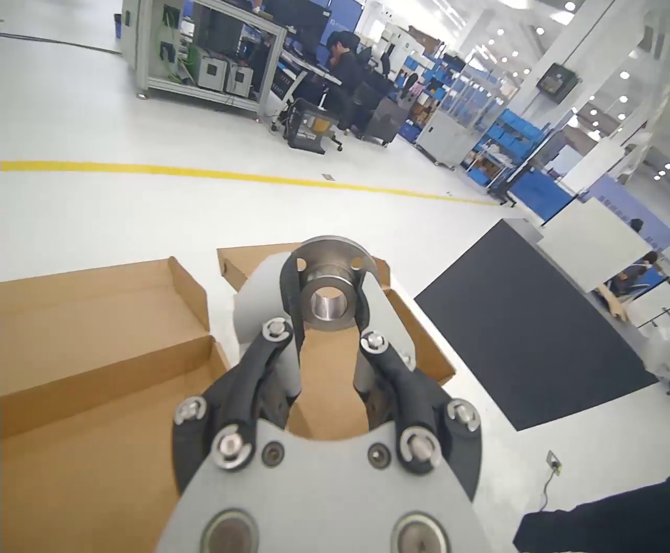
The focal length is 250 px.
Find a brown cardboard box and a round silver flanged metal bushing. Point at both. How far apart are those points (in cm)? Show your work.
Brown cardboard box: pixel (328, 409), depth ~ 39.8 cm
Round silver flanged metal bushing: pixel (336, 262), depth ~ 13.1 cm
Difference in the image plane ~ 21.7 cm
Depth difference = 39.8 - 13.1 = 26.7 cm
Distance = sqrt(difference in the image plane**2 + depth difference**2) = sqrt(21.7**2 + 26.7**2) = 34.4 cm
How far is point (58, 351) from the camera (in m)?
0.272
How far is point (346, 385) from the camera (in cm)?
43.9
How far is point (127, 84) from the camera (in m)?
2.299
